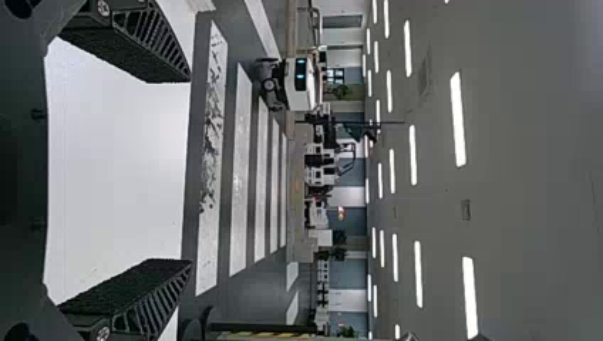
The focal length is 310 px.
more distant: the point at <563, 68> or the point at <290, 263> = the point at <290, 263>
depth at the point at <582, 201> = 6.8 ft
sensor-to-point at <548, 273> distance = 7.8 ft
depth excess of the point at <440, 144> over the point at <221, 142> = 6.6 ft
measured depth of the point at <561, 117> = 7.4 ft
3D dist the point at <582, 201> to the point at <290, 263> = 18.7 ft
